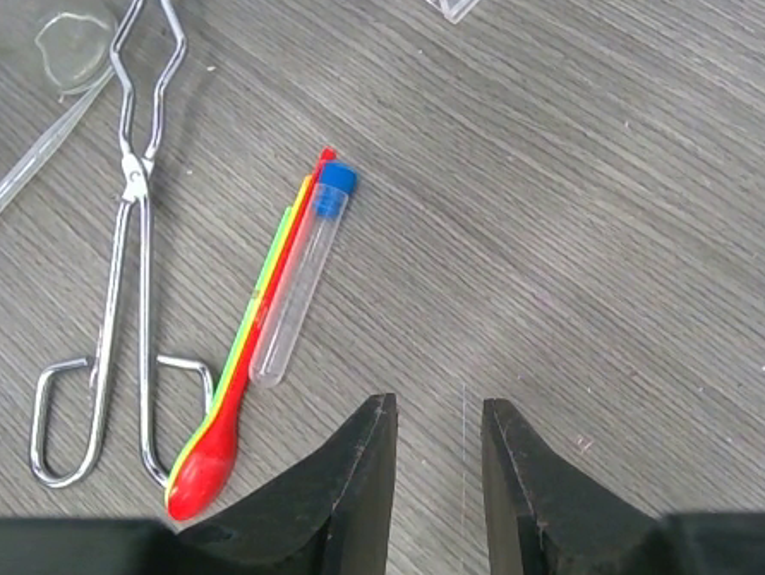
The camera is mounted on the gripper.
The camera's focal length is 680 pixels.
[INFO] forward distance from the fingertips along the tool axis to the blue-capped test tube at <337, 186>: 4.5 inches
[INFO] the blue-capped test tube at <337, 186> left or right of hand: Left
